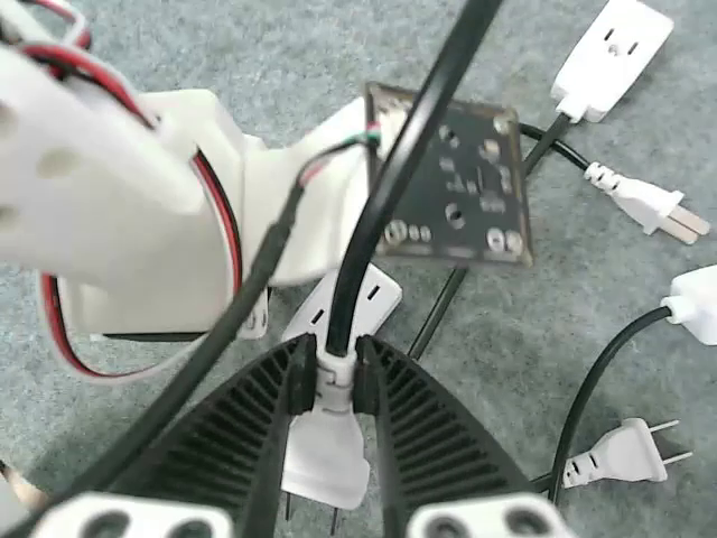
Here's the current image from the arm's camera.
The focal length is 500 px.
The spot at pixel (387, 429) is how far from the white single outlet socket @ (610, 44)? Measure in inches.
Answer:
Roughly 8.1 inches.
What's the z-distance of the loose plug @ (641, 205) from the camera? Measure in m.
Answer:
It's 0.213 metres away.
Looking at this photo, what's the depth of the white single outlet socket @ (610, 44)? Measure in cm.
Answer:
22.1 centimetres.
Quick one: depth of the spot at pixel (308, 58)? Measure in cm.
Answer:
About 25.3 centimetres from the camera.
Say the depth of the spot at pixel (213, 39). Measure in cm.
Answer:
It's roughly 25.8 centimetres from the lens.
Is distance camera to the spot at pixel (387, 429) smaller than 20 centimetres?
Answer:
Yep
